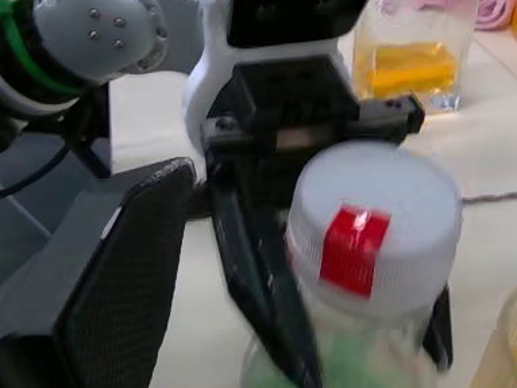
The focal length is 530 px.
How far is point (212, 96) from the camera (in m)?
0.195
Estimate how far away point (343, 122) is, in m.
0.187
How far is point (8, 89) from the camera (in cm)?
27.2
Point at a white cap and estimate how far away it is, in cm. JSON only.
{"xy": [388, 189], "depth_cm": 11.9}
